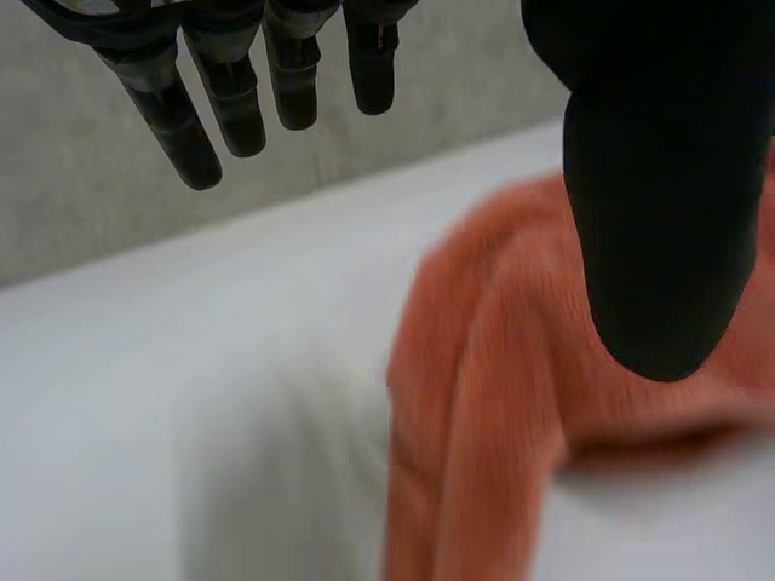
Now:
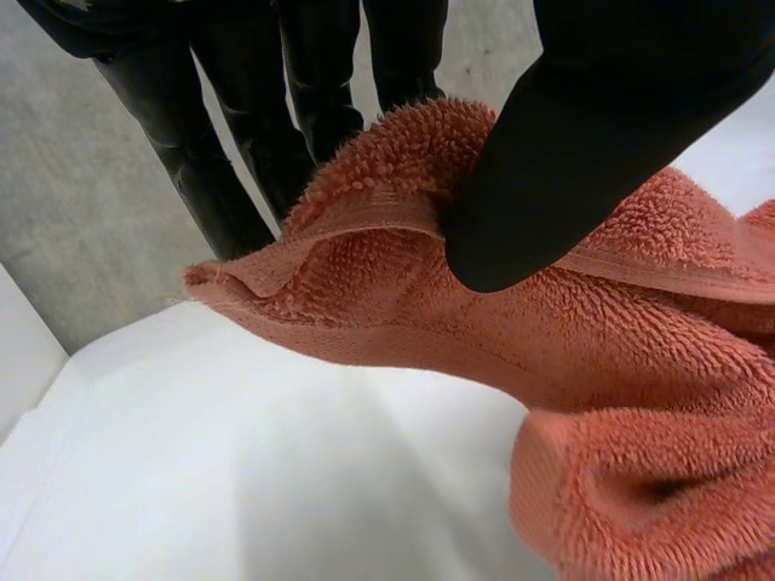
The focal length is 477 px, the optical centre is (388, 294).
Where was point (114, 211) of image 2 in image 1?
out of view
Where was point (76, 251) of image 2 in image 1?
out of view
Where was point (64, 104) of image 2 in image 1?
out of view
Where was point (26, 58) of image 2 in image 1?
out of view
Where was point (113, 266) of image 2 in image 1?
out of view
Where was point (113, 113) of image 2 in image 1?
out of view
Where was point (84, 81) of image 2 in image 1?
out of view
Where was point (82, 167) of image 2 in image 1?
out of view
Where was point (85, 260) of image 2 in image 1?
out of view
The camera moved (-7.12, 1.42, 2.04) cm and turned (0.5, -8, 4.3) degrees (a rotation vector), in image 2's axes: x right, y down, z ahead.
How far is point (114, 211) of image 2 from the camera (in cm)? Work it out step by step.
Match in image 1: out of view, so can't triangulate
Depth by eye: about 60.5 cm
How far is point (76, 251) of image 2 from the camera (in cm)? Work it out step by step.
Match in image 1: out of view, so can't triangulate
Depth by eye: about 60.6 cm
